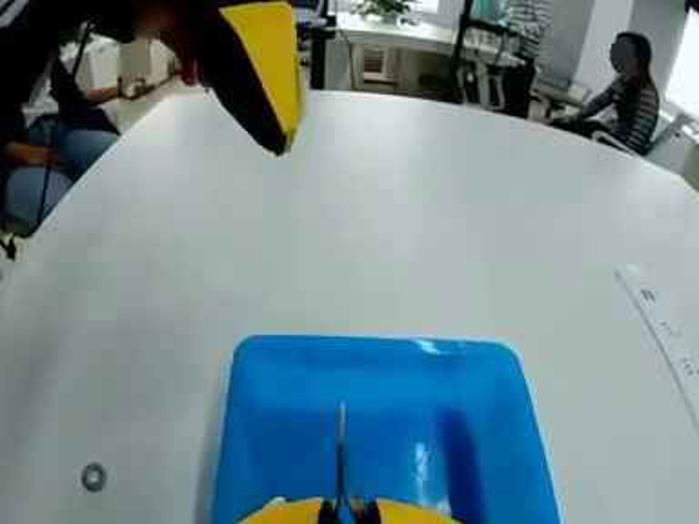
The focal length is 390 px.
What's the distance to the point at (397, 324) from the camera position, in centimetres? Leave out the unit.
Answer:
23.6
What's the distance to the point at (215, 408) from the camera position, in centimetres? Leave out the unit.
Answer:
18.0
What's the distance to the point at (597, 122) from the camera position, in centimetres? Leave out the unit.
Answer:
169.0
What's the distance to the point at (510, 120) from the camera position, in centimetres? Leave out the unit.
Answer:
63.6
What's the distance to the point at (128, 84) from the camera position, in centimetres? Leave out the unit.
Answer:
117.5
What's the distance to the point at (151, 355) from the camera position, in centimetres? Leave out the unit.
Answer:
20.1
